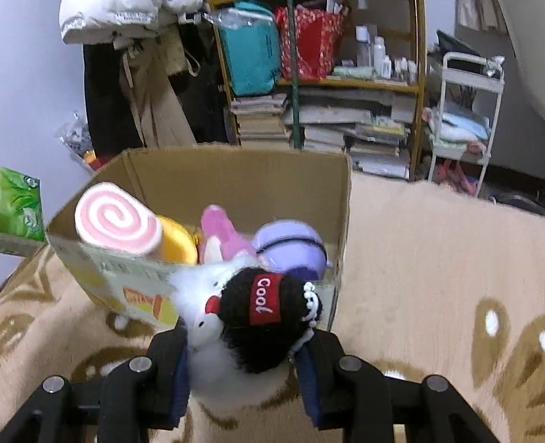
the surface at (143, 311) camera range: 9.2 in.
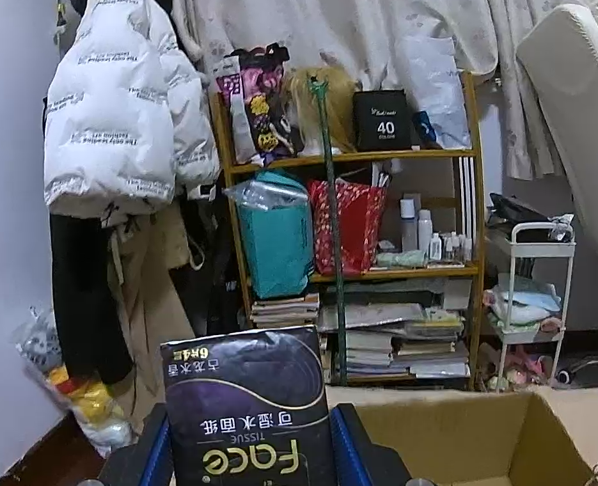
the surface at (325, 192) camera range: 40.6 in.
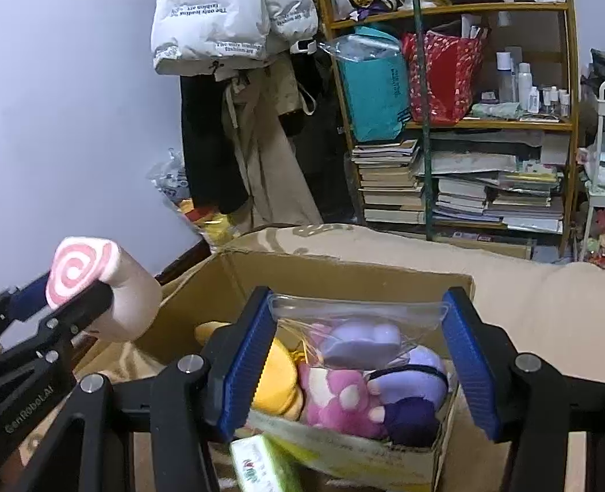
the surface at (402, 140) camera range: 38.6 in.
